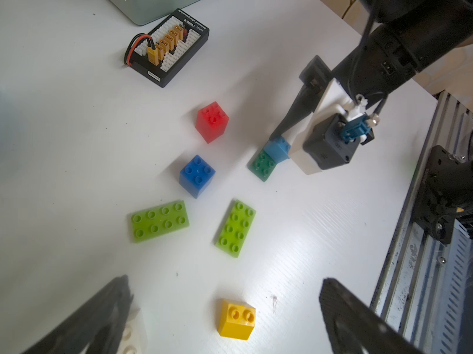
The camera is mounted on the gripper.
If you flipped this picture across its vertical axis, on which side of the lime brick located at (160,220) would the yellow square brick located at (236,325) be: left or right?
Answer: left
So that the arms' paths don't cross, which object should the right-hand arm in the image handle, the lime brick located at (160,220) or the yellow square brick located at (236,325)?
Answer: the yellow square brick
